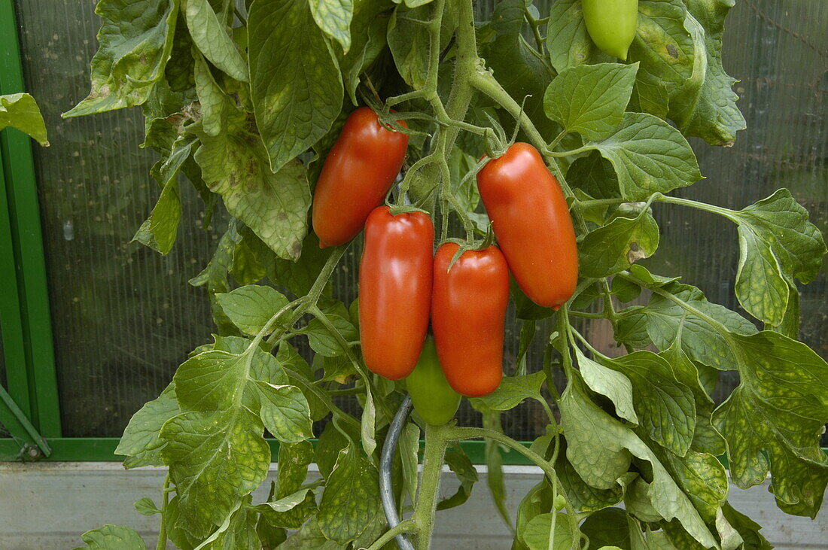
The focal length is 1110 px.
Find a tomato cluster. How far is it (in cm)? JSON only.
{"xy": [445, 271], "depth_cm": 61.2}
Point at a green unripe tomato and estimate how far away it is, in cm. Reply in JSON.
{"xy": [431, 388], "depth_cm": 65.5}
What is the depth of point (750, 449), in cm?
68.1
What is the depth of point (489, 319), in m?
0.615
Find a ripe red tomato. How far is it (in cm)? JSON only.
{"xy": [396, 290], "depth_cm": 61.1}
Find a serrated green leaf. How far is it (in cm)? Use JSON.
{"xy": [614, 459], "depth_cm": 64.4}
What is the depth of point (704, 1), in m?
0.706
